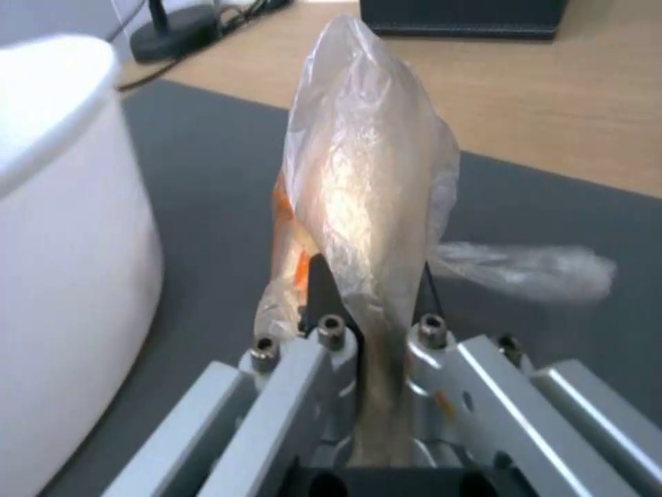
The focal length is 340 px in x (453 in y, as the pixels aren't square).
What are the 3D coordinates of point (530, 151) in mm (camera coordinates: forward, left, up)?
(204, -121, 45)

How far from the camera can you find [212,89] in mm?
366

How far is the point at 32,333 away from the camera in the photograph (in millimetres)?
123

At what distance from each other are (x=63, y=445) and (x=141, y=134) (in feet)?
0.825

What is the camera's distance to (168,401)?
15.1 cm

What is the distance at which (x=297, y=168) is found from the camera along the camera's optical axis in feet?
0.442

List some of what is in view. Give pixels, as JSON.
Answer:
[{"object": "small clear bag", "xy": [365, 179]}]

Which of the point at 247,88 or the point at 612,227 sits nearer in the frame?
the point at 612,227

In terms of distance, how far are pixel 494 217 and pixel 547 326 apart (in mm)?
53

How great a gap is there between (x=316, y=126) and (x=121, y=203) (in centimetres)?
10.1

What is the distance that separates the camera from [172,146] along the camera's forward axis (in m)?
0.298

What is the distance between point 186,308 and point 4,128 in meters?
0.163

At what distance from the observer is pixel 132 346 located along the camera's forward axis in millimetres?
166

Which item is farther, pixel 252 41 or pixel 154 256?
pixel 252 41

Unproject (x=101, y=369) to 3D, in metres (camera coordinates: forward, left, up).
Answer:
(0.151, 0.106, -0.041)

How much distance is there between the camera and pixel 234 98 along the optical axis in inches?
13.23

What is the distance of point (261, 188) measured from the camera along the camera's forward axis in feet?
0.769

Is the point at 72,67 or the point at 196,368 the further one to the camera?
the point at 72,67
